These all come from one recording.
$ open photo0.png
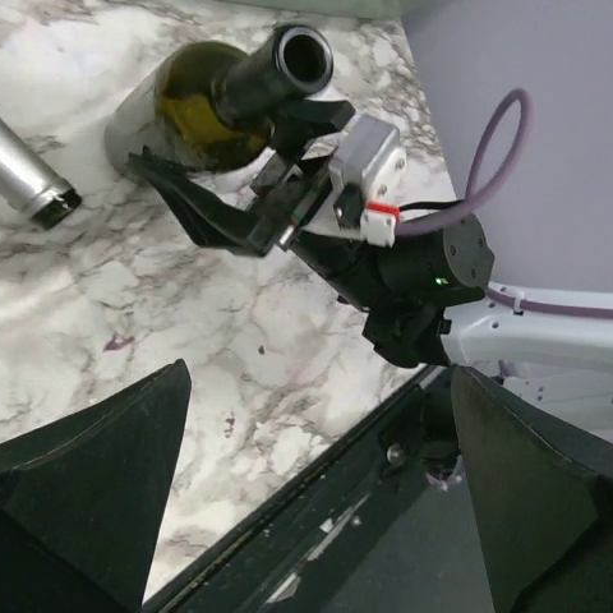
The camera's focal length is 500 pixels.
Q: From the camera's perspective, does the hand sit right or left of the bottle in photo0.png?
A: Right.
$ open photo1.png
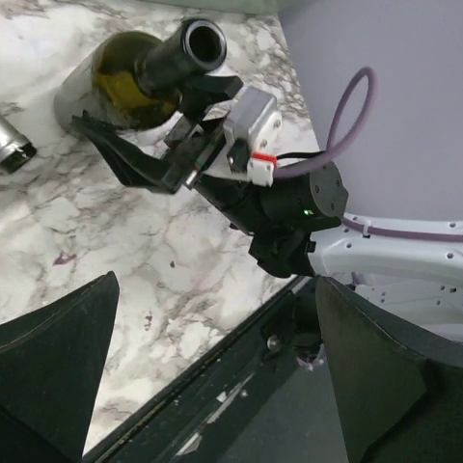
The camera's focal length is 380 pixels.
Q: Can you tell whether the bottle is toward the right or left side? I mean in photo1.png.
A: Left.
